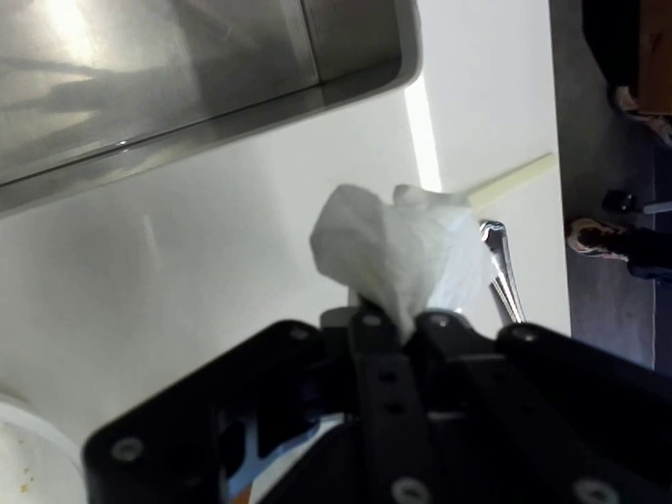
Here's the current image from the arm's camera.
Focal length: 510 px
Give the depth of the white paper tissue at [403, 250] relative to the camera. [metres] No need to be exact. I'd estimate 0.14 m.
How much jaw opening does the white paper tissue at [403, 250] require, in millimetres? Just about 52 mm.
